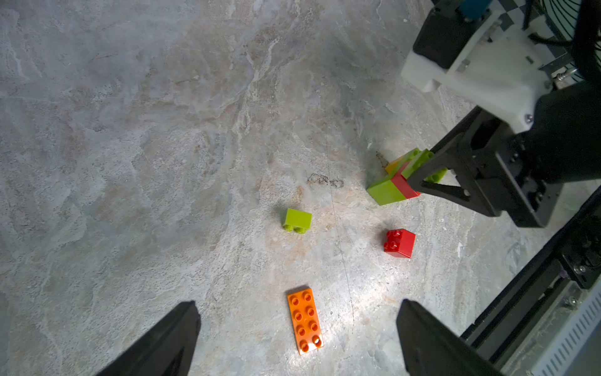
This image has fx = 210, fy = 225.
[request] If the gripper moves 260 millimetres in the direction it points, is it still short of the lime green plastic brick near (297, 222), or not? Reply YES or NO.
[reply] NO.
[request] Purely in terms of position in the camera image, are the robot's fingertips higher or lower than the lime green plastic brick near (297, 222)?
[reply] The robot's fingertips are lower in the camera image.
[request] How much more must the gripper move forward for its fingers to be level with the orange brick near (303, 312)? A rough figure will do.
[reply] Approximately 106 millimetres.
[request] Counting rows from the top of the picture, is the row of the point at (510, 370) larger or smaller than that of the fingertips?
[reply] The row number is larger for the point at (510, 370).
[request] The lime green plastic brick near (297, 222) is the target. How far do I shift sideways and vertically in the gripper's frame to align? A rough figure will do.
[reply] Aligning the claw with the lime green plastic brick near (297, 222) in the end effector's frame takes 1 millimetre to the right and 61 millimetres down.
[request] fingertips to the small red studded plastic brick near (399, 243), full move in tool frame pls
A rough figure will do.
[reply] Shift 136 millimetres to the right, 95 millimetres down and 156 millimetres forward.
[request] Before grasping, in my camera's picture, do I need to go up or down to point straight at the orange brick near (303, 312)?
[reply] Down.
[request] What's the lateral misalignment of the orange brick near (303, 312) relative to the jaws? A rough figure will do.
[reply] Right by 9 millimetres.
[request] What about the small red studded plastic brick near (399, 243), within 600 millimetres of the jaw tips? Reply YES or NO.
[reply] YES.
